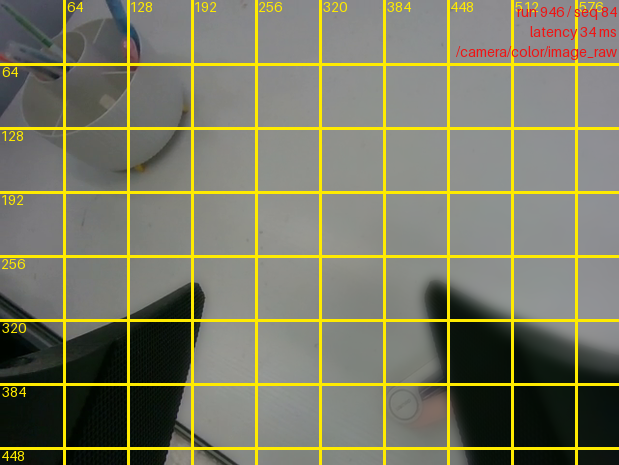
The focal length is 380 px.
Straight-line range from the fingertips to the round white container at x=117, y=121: 0.32 m.
